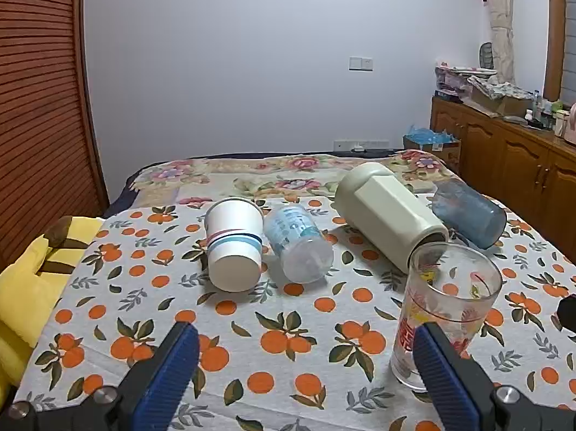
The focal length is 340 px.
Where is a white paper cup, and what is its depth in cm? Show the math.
Pixel: (233, 221)
Opposite edges: (206, 245), (261, 245)
Size in pixels = 261 - 206 = 55 px
Real size ~ 5.5 cm
Distance = focal length * real size / size in pixels = 340 * 5.5 / 55 = 34.0 cm
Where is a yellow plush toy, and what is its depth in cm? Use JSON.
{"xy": [33, 292], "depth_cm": 39.1}
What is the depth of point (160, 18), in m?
1.616
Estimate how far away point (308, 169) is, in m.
1.394
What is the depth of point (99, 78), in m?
1.713
